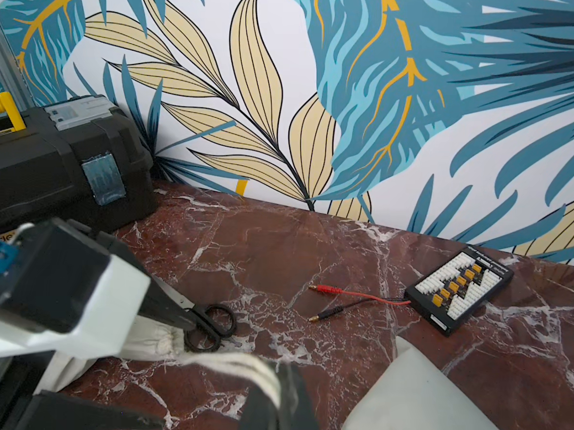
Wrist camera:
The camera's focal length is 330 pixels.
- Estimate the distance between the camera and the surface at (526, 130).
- 44.3 cm
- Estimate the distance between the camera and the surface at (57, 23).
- 58.3 cm
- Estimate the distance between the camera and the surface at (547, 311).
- 44.3 cm
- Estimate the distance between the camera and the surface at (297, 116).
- 53.5 cm
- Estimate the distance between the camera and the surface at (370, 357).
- 40.1 cm
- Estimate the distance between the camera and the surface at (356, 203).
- 58.9 cm
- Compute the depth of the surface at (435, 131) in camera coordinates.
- 48.1 cm
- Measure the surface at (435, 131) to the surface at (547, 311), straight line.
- 26.3 cm
